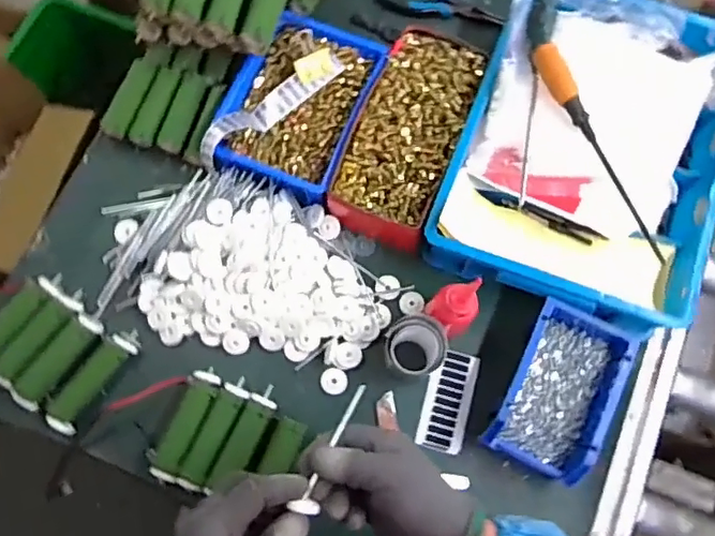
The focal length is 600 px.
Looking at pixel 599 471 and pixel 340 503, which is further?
pixel 599 471

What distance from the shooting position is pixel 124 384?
2.094ft

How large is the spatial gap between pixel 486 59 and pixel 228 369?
45.3cm

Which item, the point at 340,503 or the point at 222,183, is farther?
the point at 222,183

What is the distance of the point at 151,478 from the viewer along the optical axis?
1.959 feet

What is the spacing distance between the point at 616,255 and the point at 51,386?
0.608m

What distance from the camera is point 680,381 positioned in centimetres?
69.7

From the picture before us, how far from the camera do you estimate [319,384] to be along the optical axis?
638 millimetres

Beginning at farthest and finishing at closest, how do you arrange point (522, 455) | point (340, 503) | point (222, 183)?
1. point (222, 183)
2. point (522, 455)
3. point (340, 503)

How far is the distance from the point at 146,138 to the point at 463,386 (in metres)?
0.455

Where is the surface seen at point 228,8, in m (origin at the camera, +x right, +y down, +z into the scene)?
(-0.134, -0.272, 0.624)

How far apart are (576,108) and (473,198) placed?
14.2 cm

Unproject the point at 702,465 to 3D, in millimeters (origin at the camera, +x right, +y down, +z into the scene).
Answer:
(543, 311, 930)

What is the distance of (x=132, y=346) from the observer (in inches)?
24.88

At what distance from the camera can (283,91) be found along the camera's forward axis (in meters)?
0.679

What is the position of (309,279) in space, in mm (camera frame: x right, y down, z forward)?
(-52, 12, 650)

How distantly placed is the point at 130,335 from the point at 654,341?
22.79 inches

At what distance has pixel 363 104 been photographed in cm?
66.9

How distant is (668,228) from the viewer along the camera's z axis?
2.199 feet

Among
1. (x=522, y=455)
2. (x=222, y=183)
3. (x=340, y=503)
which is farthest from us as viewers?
(x=222, y=183)

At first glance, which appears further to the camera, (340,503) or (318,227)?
(318,227)

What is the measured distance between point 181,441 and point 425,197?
1.165 ft

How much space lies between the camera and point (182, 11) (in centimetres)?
62.0
